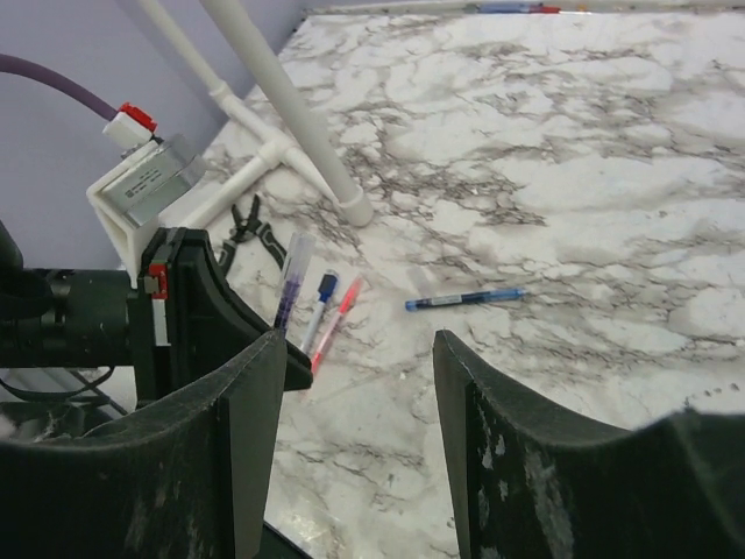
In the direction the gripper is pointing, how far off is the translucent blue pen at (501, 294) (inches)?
7.7 inches
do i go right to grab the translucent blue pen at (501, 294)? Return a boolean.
True
